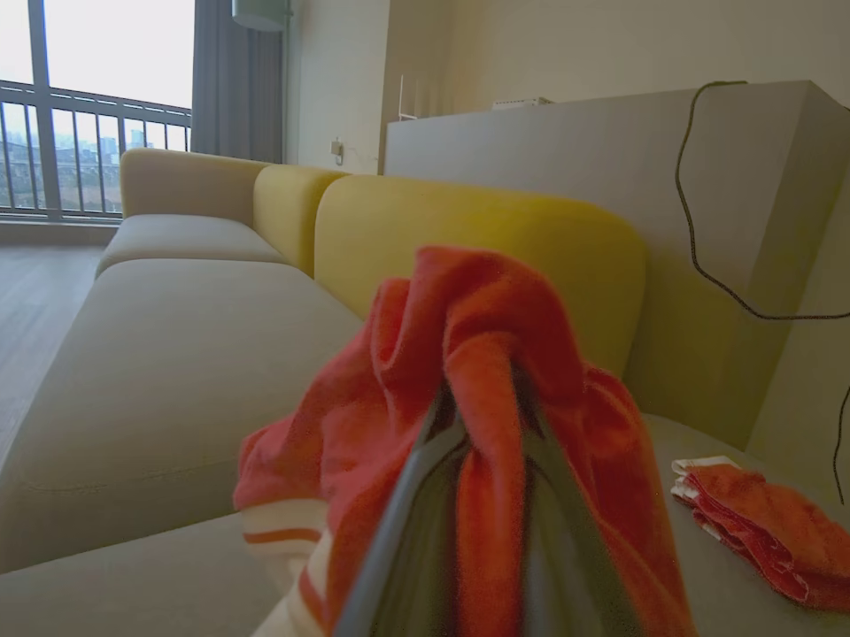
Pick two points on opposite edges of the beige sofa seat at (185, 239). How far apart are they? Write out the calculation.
Actual size ≈ 55.1 cm
Edge pixels: (108, 245), (258, 235)
Size in the image = √((258 - 108)² + (245 - 235)²) = 150 px
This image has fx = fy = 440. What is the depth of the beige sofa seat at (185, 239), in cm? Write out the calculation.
Depth = focal length · actual size / size in the image = 440 · 55.1 / 150 = 161.6 cm
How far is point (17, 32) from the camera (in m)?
2.450
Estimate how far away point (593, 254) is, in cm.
70.5
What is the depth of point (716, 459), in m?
0.471
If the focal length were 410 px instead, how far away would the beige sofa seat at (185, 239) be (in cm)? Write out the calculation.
Depth = focal length · actual size / size in the image = 410 · 55.1 / 150 = 150.6 cm
